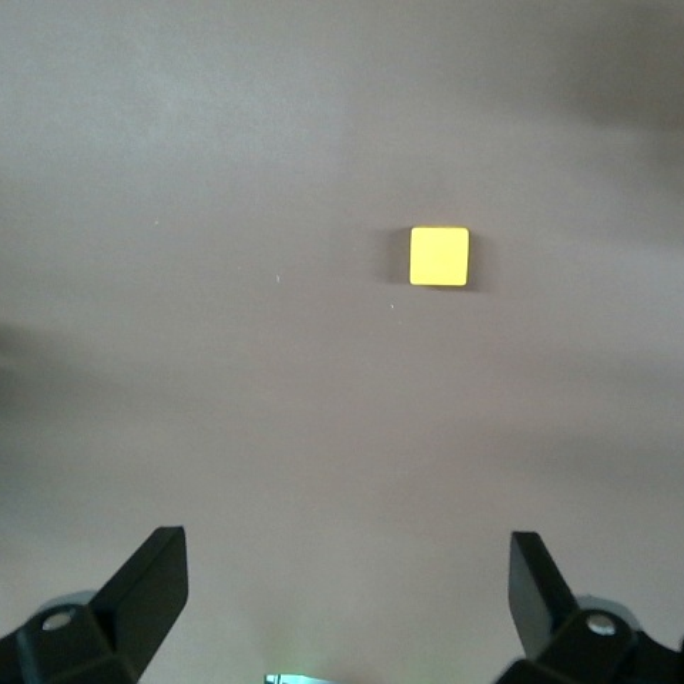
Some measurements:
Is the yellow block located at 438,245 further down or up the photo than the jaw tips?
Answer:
In the photo, the yellow block located at 438,245 appears further up.
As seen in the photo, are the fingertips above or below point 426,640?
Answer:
In the photo, the fingertips are above point 426,640.
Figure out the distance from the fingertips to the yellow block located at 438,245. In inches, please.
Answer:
It's 13.7 inches.
